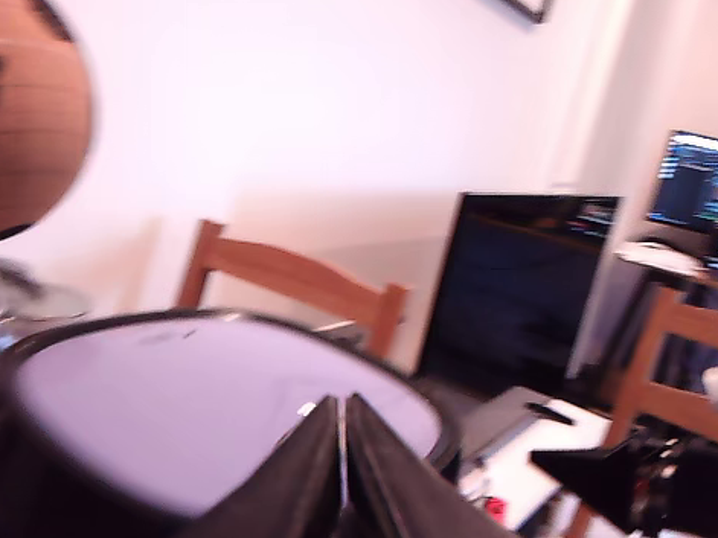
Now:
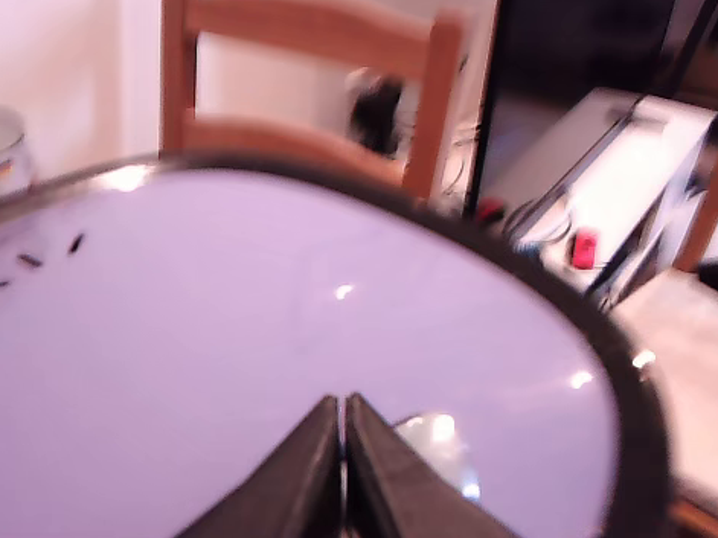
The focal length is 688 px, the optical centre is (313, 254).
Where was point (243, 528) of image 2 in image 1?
on the gripper
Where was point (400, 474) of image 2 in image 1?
on the gripper
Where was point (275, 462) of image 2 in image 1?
on the gripper
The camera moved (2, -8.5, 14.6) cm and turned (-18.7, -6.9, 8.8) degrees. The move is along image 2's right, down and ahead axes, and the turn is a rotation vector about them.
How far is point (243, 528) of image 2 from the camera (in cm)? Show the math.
In image 1: it moves with the camera, so can't triangulate
Depth by eye: about 8.5 cm
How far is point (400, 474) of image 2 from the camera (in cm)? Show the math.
In image 1: it moves with the camera, so can't triangulate
Depth by eye: about 9.8 cm
